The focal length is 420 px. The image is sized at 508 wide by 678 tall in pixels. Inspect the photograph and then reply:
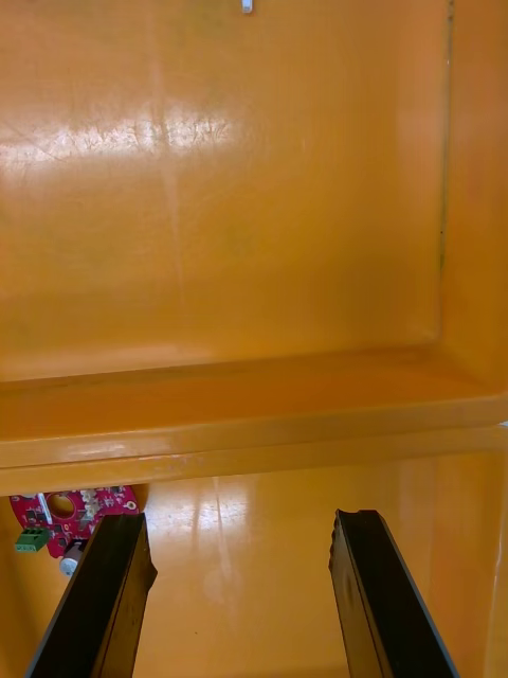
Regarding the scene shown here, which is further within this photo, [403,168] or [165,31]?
[403,168]

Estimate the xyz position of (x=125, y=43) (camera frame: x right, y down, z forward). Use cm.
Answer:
(-6.0, -14.3, 20.7)

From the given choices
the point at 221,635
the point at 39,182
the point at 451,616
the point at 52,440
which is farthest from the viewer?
the point at 221,635

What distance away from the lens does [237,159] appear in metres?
0.22

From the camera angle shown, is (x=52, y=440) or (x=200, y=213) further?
(x=200, y=213)

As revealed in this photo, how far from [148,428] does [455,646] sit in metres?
0.26

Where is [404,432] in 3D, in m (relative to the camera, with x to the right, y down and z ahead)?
(0.077, 0.050, 0.198)

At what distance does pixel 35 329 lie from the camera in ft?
0.81

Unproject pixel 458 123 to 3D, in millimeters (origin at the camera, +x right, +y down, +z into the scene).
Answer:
(111, -106, 213)

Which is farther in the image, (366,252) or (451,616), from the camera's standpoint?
(451,616)

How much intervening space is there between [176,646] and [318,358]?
0.845 feet

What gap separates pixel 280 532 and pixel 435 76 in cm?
29.4

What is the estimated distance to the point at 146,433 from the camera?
0.643ft

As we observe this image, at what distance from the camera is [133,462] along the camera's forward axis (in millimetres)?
200

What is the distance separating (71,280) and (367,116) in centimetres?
18.6

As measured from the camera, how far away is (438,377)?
0.705 feet

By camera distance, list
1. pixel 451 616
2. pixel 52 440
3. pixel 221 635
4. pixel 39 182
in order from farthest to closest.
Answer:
pixel 221 635
pixel 451 616
pixel 39 182
pixel 52 440

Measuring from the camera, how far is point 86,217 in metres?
0.23

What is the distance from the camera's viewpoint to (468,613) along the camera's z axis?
0.25 meters

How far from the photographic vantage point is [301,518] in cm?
28.8

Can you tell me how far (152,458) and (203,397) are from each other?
0.04 meters

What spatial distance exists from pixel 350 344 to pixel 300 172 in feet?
0.34

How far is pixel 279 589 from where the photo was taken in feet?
1.00
